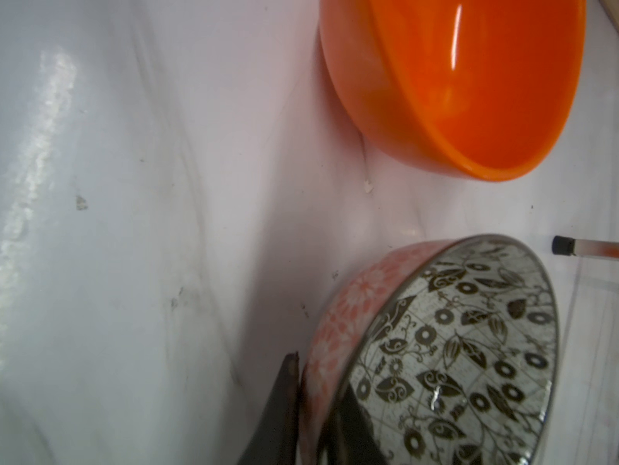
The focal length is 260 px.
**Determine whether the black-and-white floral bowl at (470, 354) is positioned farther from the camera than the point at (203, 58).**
yes

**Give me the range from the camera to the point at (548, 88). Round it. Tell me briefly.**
Approximately 10 cm.

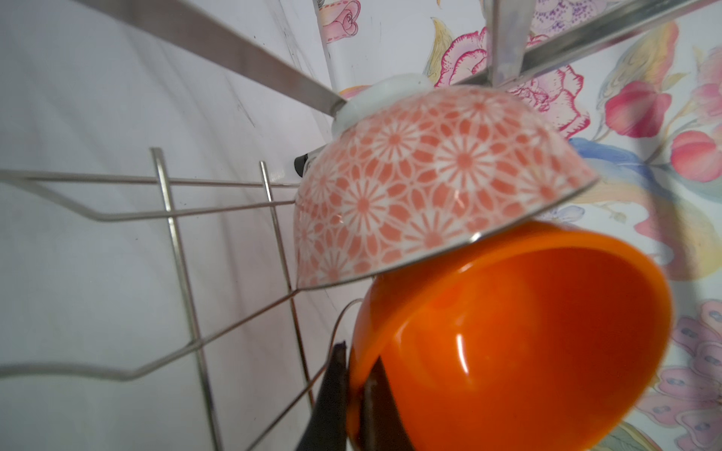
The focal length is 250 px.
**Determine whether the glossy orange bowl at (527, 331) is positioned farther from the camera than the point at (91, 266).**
yes

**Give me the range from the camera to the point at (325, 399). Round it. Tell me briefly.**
Approximately 7 cm.

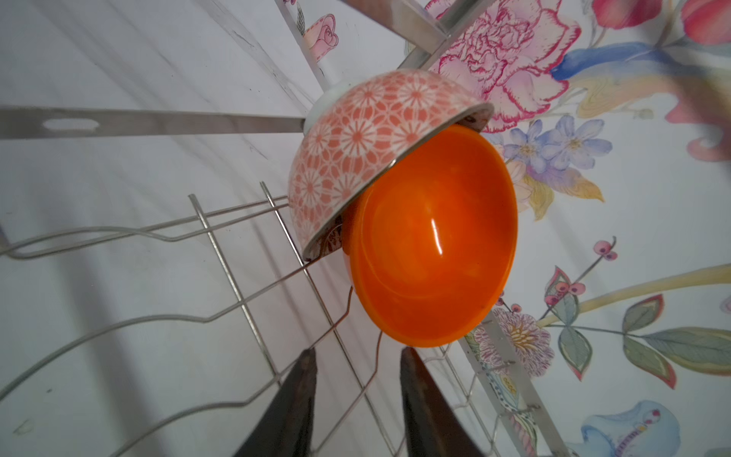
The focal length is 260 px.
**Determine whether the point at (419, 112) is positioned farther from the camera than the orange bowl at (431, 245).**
no

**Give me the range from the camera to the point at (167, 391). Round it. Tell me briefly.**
Approximately 12 cm.

